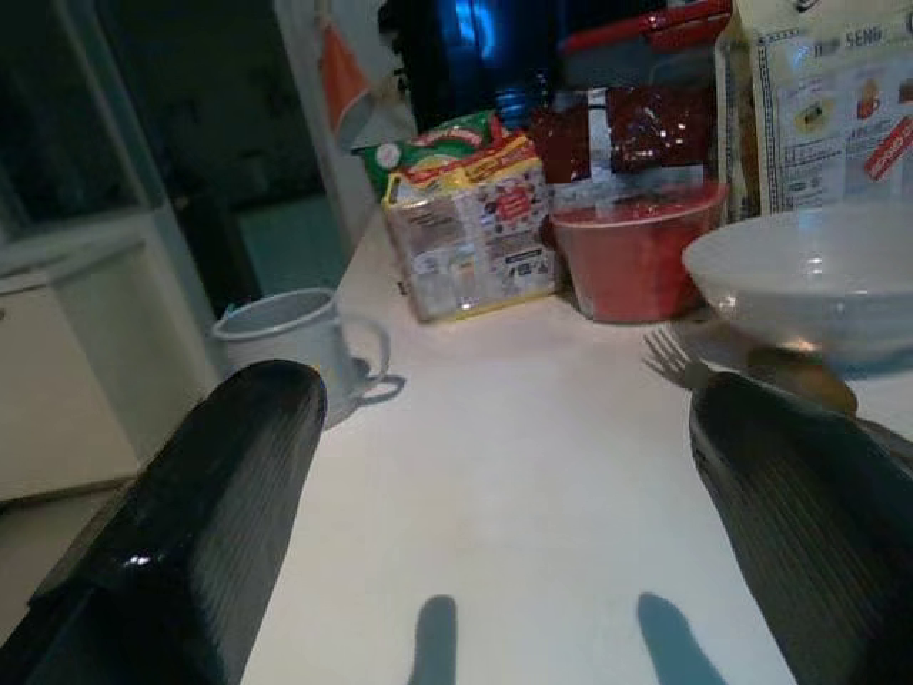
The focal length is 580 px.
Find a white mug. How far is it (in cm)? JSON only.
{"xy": [296, 324], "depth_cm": 35.2}
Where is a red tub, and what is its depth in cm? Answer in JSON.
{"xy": [622, 249], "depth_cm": 40.0}
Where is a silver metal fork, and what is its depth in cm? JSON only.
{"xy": [671, 360], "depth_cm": 36.7}
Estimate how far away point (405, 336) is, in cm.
50.7
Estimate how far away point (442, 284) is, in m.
0.51
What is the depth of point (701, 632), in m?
0.19
